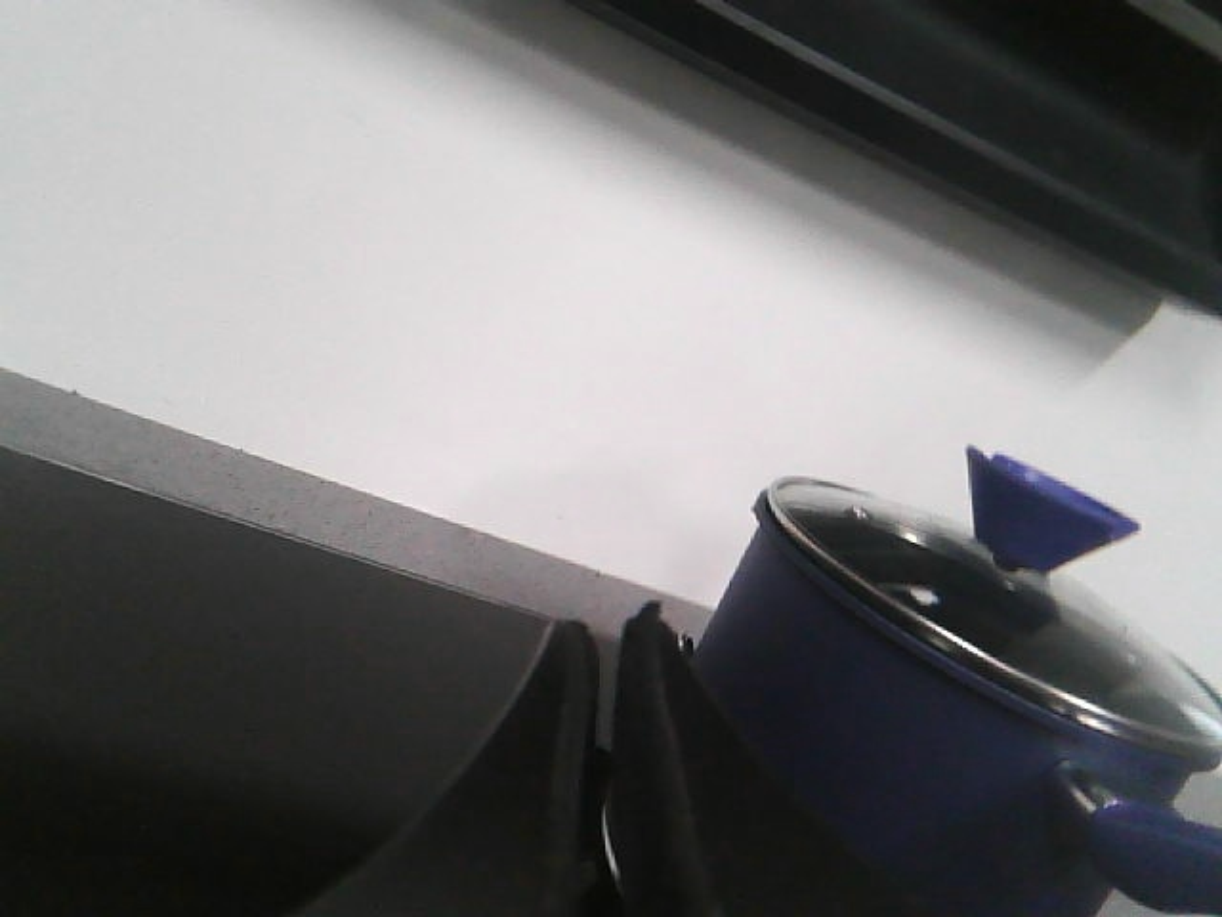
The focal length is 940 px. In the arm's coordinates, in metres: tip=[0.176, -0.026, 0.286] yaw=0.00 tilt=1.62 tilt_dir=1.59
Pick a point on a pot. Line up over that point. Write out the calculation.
Pot: pixel (990, 736)
Spot straight below the gripper: below the image
Offset right in the image: about 0.134 m
Offset up in the image: about 0.121 m
Image right, in the arm's axes = (cos(yaw), sin(yaw)) = (cos(0.00), sin(0.00)) = (1.000, 0.000)
Image up, in the arm's axes = (-sin(yaw), cos(yaw)) = (0.000, 1.000)
Move = offset right * image right + offset up * image up = 0.134 * (1.000, 0.000) + 0.121 * (0.000, 1.000) = (0.134, 0.121) m
New position = tip + move = (0.176, -0.026) + (0.134, 0.121) = (0.310, 0.095) m
Length of the move = sqrt(0.134^2 + 0.121^2) = 0.181 m
Already lined up (within 0.02 m)? 0.181 >= 0.02, so no
